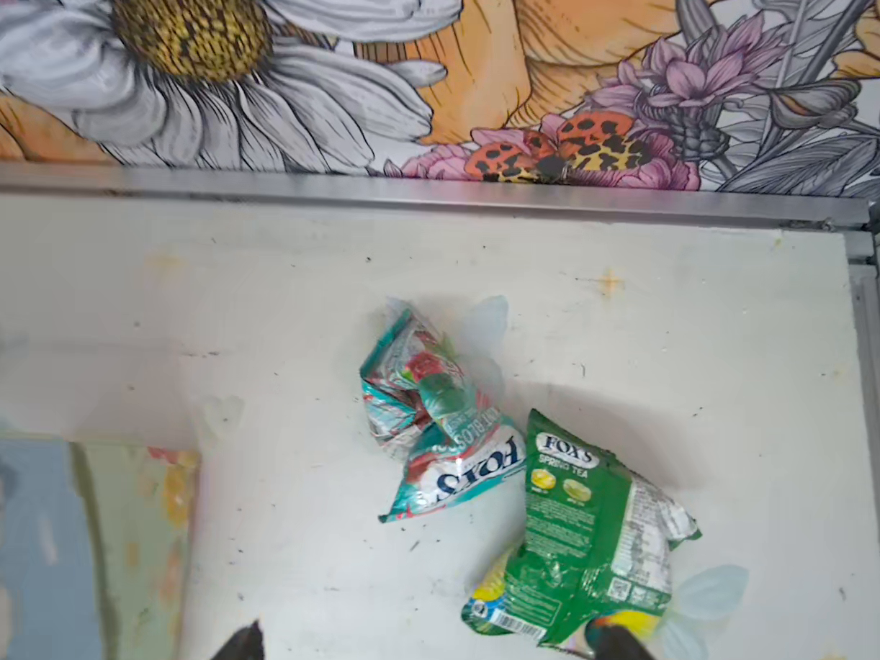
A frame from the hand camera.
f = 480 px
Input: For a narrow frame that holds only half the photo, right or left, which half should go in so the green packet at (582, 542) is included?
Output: right
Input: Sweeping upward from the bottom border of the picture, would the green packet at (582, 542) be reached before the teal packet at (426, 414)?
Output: yes
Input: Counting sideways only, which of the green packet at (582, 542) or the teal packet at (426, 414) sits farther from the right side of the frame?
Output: the teal packet
